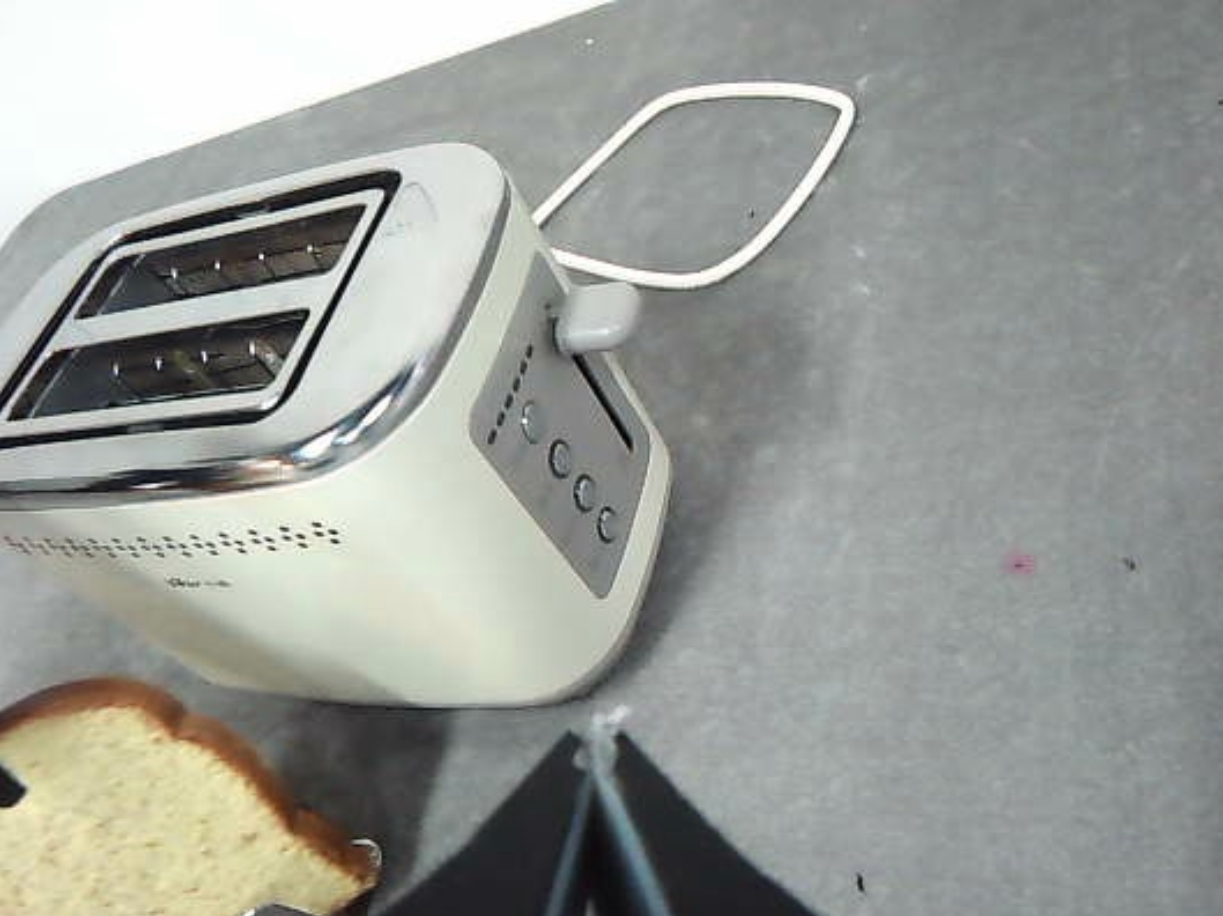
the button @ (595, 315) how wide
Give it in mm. Around 28 millimetres
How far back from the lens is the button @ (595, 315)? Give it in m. Around 0.360 metres
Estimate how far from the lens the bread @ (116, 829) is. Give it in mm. Around 341 millimetres
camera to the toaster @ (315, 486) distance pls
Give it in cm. Around 31.5 centimetres
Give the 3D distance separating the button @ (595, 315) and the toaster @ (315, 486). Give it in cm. Around 11.4 centimetres
